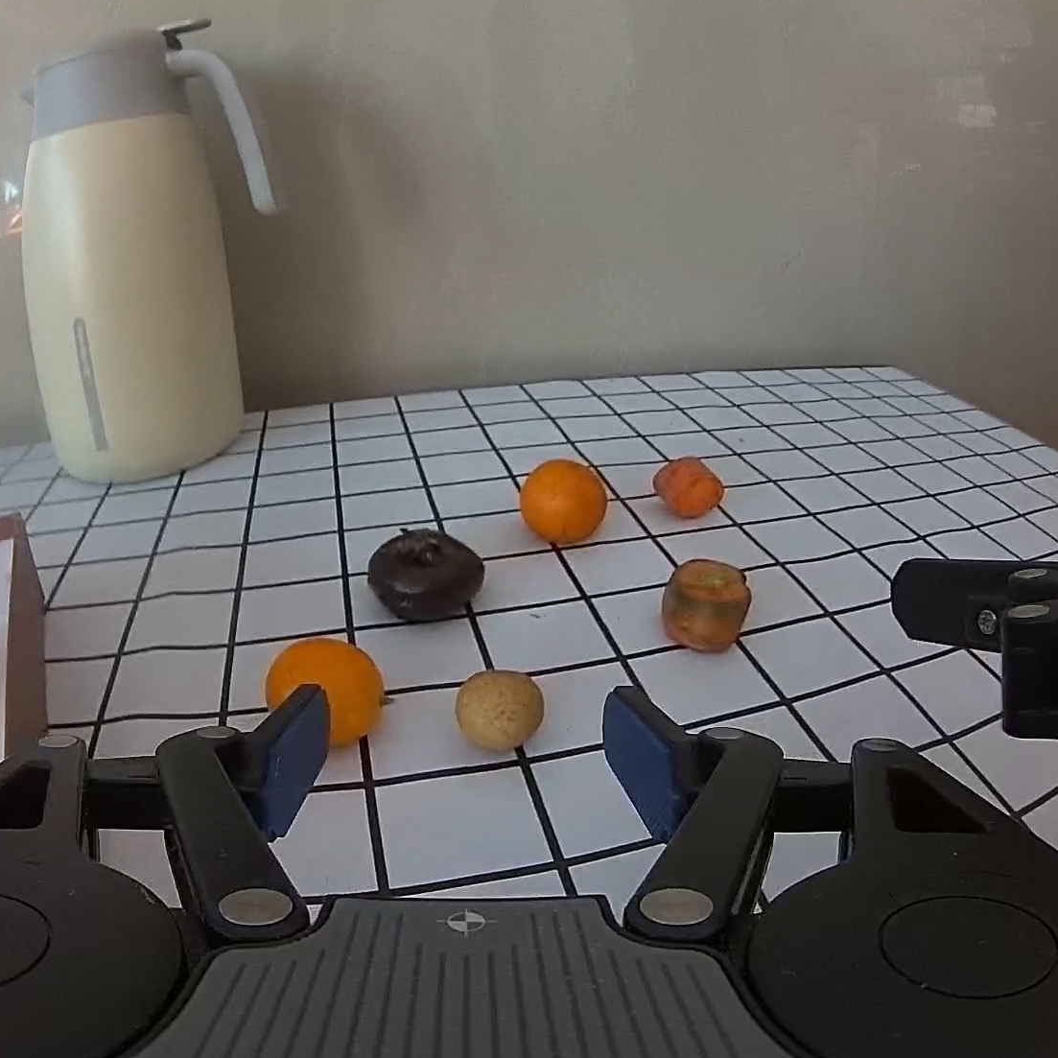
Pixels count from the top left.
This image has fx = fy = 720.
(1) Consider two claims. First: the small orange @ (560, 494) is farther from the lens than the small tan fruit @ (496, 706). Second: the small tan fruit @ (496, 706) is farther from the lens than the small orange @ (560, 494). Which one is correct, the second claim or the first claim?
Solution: the first claim
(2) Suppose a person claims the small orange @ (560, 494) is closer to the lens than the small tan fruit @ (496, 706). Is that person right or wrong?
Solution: wrong
